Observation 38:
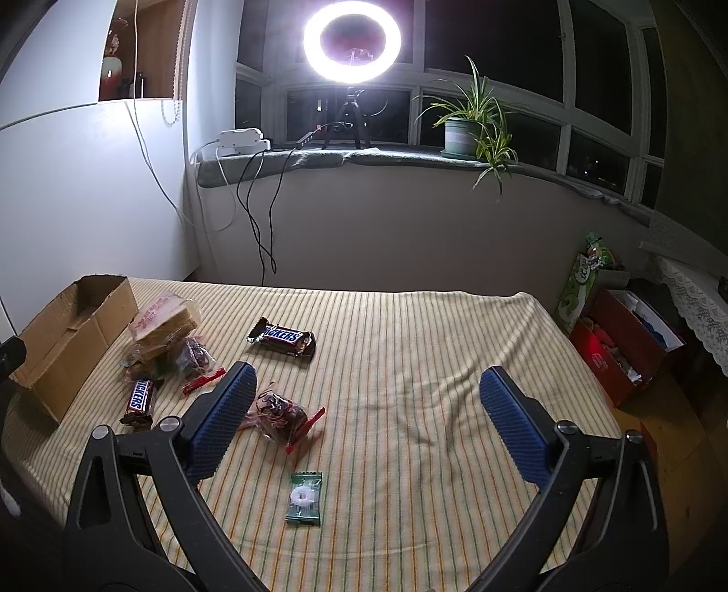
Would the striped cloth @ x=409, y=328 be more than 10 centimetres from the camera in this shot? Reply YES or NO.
YES

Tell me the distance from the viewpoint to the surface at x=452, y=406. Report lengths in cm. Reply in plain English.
Depth: 24.2 centimetres.

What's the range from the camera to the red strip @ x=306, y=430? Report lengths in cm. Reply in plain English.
Depth: 20.9 centimetres.

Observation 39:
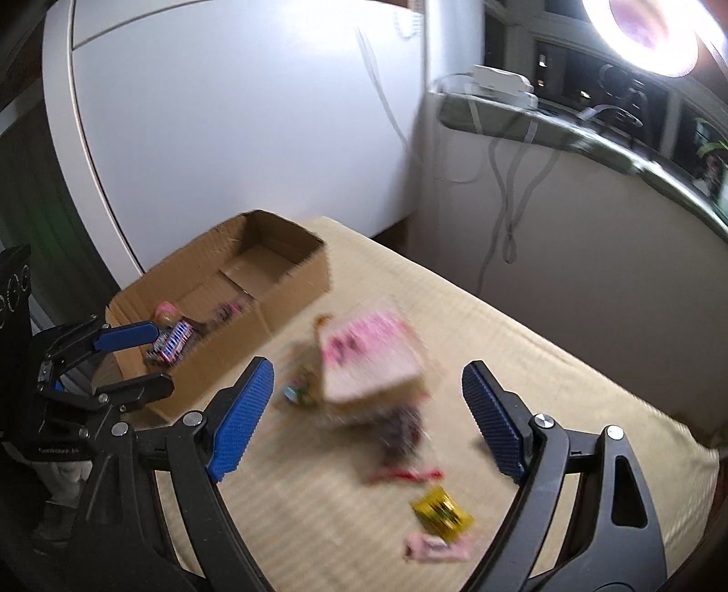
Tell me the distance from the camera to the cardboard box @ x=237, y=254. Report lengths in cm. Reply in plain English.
Estimated at 37.9 centimetres.

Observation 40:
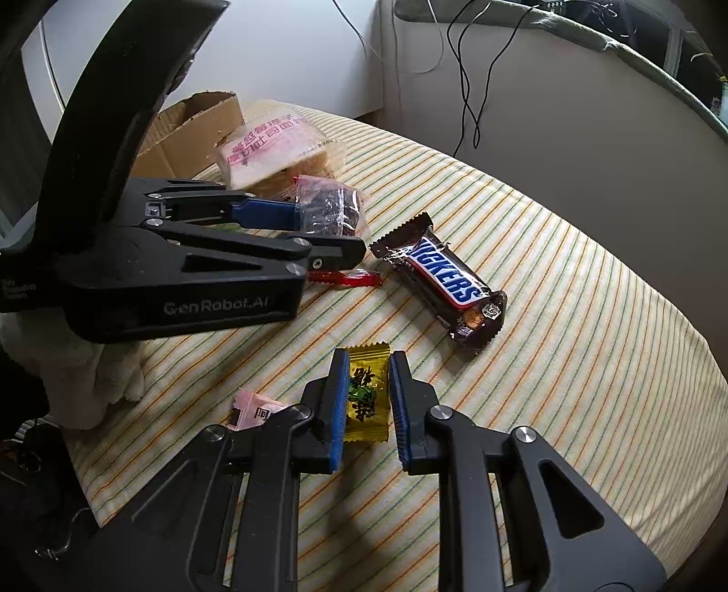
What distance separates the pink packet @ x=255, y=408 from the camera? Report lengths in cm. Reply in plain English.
Depth: 11.8 centimetres.

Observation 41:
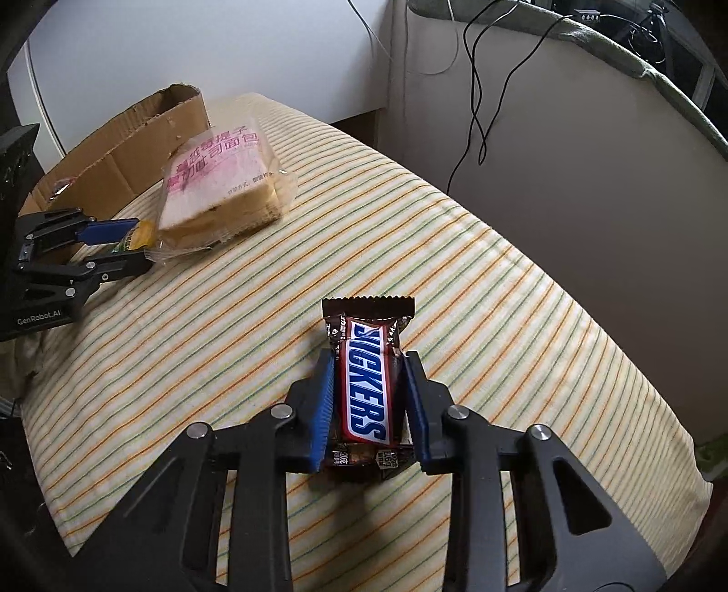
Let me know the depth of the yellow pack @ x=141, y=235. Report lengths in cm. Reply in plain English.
15.0 centimetres.

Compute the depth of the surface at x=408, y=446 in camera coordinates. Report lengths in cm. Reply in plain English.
About 9.5 centimetres from the camera.

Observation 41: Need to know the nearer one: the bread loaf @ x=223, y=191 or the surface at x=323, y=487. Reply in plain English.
The surface at x=323, y=487 is in front.

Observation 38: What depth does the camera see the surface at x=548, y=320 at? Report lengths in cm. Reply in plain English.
Depth: 34.9 centimetres.

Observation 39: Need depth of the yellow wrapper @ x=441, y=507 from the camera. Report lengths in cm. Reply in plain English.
It's roughly 15.5 centimetres from the lens.

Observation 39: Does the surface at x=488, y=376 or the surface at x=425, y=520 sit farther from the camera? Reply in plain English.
The surface at x=425, y=520, I'd say.

